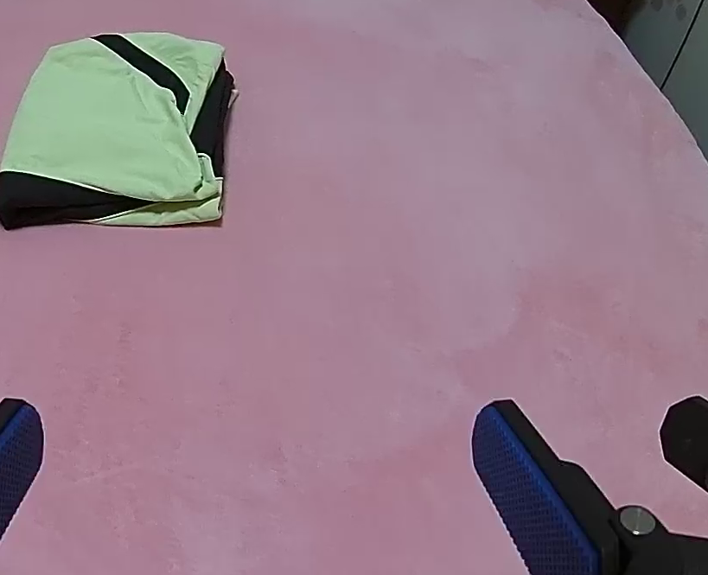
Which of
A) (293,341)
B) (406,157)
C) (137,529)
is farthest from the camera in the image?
(406,157)

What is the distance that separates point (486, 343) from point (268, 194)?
10.08 inches

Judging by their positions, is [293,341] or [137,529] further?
[293,341]

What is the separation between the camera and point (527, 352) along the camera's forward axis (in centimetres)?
45.2

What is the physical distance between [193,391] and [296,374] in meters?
0.082

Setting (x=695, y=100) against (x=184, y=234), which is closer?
(x=184, y=234)

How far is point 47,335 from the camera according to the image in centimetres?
39.2

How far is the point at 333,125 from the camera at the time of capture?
0.605 metres

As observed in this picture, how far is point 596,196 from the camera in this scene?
23.47 inches

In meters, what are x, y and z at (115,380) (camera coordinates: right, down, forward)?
(-0.184, 0.076, 0.382)

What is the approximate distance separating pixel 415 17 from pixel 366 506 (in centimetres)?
76.9

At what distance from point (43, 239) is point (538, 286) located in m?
0.482

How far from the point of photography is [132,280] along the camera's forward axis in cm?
43.9

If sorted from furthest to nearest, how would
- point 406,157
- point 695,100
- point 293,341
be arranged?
point 695,100 → point 406,157 → point 293,341

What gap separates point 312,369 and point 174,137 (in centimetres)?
28.3

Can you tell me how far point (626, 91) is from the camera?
78.3 cm

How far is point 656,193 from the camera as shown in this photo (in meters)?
0.621

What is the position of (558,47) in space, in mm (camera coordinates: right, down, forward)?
(383, -415, 838)

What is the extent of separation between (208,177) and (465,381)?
308 millimetres

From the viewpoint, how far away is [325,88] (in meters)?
0.652

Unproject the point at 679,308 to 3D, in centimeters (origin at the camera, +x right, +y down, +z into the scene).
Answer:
(36.1, 2.7, 50.6)

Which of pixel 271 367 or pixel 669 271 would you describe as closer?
pixel 271 367

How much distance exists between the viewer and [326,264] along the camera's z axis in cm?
48.0
